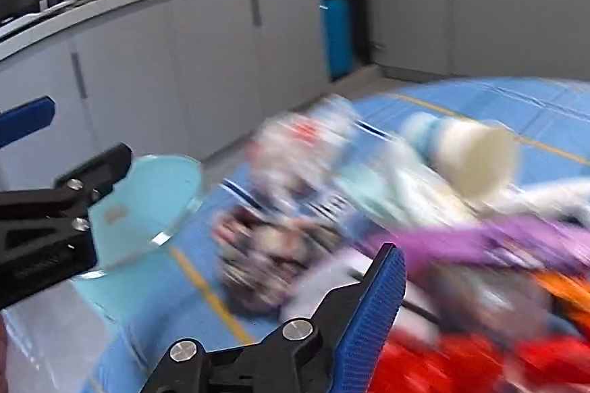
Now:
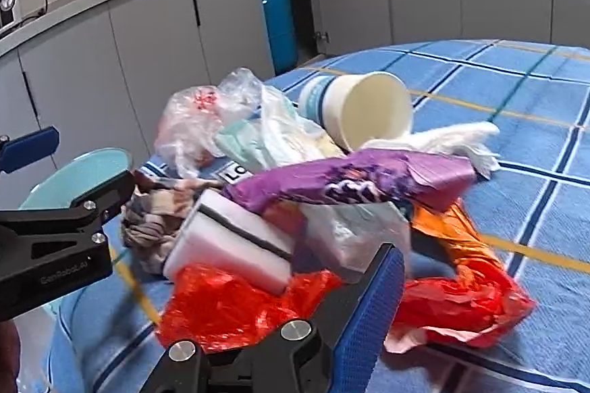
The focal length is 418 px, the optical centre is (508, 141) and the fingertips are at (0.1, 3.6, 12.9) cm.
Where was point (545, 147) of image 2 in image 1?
out of view
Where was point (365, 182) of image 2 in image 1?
[521, 253]
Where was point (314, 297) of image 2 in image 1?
[467, 361]
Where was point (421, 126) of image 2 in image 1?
[527, 178]
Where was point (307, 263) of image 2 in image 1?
[448, 322]
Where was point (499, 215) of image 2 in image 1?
out of view
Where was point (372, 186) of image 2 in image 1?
[529, 257]
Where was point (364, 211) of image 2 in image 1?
[509, 276]
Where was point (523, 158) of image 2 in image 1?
out of view
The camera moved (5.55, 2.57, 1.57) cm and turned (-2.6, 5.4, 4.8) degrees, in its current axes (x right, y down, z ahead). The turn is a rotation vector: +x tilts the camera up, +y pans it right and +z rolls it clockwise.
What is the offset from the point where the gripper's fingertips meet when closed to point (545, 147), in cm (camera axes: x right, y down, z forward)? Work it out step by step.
Match in image 1: out of view, so can't triangulate
Depth by eye ~ 33.5 cm
Right of the camera = (x - centre x) * depth / focal length = (545 - 508) * 33.5 / 418 = 3.0 cm
Down from the camera = (y - centre y) * depth / focal length = (147 - 141) * 33.5 / 418 = 0.5 cm
From the fingertips = (right, down, depth) - fingertips = (3.0, 0.5, 33.5) - (0.1, 3.6, 12.9) = (2.9, -3.1, 20.6) cm
Would closing now pinch that exact spot? no
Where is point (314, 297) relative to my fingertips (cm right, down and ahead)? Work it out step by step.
Match in image 1: (467, 361)
Lens distortion: too large to triangulate
Depth by eye ~ 14.7 cm
Right of the camera ~ -7.8 cm
Down from the camera ~ 6.3 cm
From the fingertips = (right, down, depth) - fingertips = (-7.8, 6.3, 14.7) - (0.1, 3.6, 12.9) = (-7.9, 2.7, 1.8) cm
Would closing now pinch that exact spot? no
